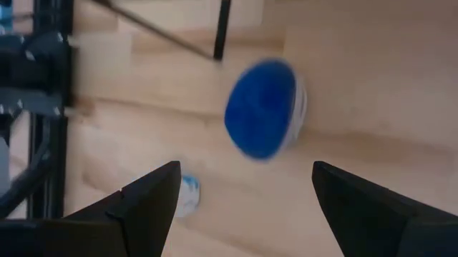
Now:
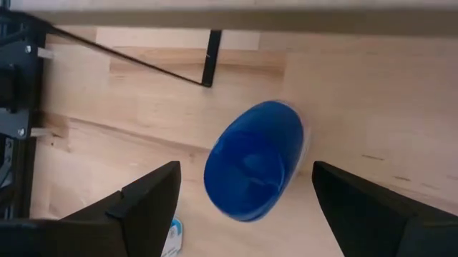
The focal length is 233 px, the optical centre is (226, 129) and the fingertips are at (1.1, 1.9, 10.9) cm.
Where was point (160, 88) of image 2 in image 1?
[177, 65]
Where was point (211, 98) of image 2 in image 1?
[221, 70]
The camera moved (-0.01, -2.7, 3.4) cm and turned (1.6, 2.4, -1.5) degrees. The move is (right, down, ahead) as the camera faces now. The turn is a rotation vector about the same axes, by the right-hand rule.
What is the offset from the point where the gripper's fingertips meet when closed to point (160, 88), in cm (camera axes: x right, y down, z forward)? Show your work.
Same point in image 1: (177, 65)
Lens distortion: small
Corrected for the turn = (177, 65) rotated by (-1.6, -2.4, 1.5) degrees = (169, 70)
Parallax in y = 70 - 88 = -18 px
Pixels from centre = 70 - 129 = -59 px
Depth = (focal length × move down - pixels from centre × move ahead) / parallax = (233 × (-2.7) - (-59) × 3.4) / (-18) = (-629.1 - (-200.6)) / (-18) = -428.5 / (-18) = 23.8 cm
Right of the camera = (x - centre x) × depth / focal length = (160 - 226) × 23.8 / 233 = -6.7 cm
Down from the camera = (y - centre y) × depth / focal length = (88 - 129) × 23.8 / 233 = -4.2 cm
Offset = (right, down, depth) - fingertips = (-6.7, -4.2, 23.8) - (1.1, 1.9, 10.9) = (-7.8, -6.1, 12.9) cm
Between the fingers? no
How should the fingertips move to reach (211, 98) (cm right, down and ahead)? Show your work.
Same point in image 1: (221, 70)
Lens distortion: small
Corrected for the turn = (221, 70) rotated by (-1.6, -2.4, 1.5) degrees = (213, 77)
Parallax in y = 77 - 98 = -21 px
Pixels from centre = 77 - 129 = -52 px
Depth = (focal length × move down - pixels from centre × move ahead) / parallax = (233 × (-2.7) - (-52) × 3.4) / (-21) = (-629.1 - (-176.8)) / (-21) = -452.3 / (-21) = 21.5 cm
Right of the camera = (x - centre x) × depth / focal length = (211 - 226) × 21.5 / 233 = -1.4 cm
Down from the camera = (y - centre y) × depth / focal length = (98 - 129) × 21.5 / 233 = -2.9 cm
Offset = (right, down, depth) - fingertips = (-1.4, -2.9, 21.5) - (1.1, 1.9, 10.9) = (-2.5, -4.8, 10.6) cm
Between the fingers? no
